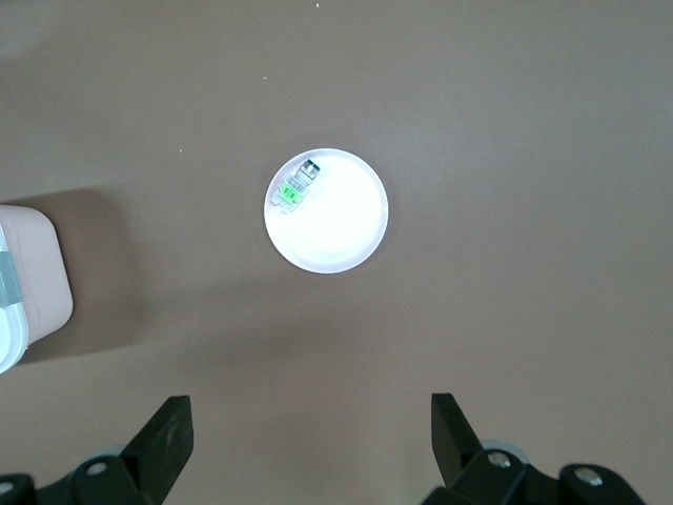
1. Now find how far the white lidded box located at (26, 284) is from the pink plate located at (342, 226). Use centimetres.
About 42.9 centimetres.
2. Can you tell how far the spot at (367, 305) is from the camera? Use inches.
About 25.1 inches.
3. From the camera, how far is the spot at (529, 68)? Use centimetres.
About 59.3 centimetres.
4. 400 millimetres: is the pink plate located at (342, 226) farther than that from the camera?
Yep.
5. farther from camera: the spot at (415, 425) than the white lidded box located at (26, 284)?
Yep.
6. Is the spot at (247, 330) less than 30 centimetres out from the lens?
Nope.
